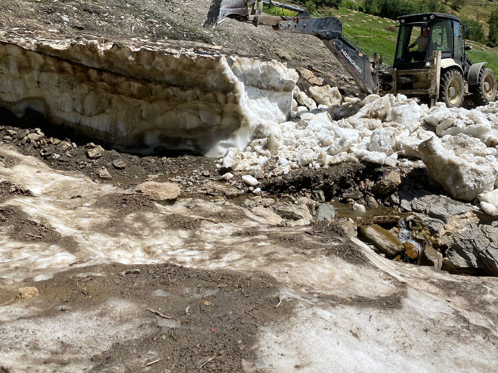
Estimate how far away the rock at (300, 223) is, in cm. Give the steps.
Opposite edges: (287, 225), (310, 221)
Physical span: about 30.3 cm
Apparent span = sqrt((310 - 287)^2 + (225 - 221)^2) = 23 px
Focal length: about 450 px
Distance = focal length * physical span / apparent span = 450 * 30.3 / 23 = 592.8 cm
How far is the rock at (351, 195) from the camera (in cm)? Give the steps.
Opposite edges: (342, 196), (363, 195)
Physical span: about 34.1 cm
Apparent span = sqrt((363 - 342)^2 + (196 - 195)^2) = 21 px
Distance = focal length * physical span / apparent span = 450 * 34.1 / 21 = 730.7 cm
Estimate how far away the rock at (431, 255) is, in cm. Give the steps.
Opposite edges: (419, 254), (442, 260)
Physical span: about 28.8 cm
Apparent span = sqrt((442 - 419)^2 + (260 - 254)^2) = 24 px
Distance = focal length * physical span / apparent span = 450 * 28.8 / 24 = 540.0 cm
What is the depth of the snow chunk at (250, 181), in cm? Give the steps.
Opposite edges: (242, 175), (257, 185)
Physical span: about 28.8 cm
Apparent span = sqrt((257 - 242)^2 + (185 - 175)^2) = 18 px
Distance = focal length * physical span / apparent span = 450 * 28.8 / 18 = 720.0 cm
